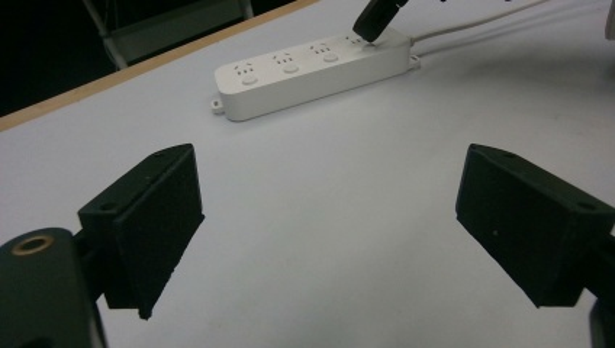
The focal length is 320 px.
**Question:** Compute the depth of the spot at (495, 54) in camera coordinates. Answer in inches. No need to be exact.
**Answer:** Looks like 14 in.

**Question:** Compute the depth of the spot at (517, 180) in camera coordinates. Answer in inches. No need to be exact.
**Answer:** Looks like 3 in.

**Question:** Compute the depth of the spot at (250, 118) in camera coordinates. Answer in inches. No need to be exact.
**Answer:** Looks like 12 in.

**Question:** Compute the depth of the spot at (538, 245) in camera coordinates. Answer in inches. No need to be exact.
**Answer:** Looks like 3 in.

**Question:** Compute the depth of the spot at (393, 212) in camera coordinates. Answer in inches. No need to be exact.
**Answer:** Looks like 8 in.

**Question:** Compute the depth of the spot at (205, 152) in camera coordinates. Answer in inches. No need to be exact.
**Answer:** Looks like 11 in.

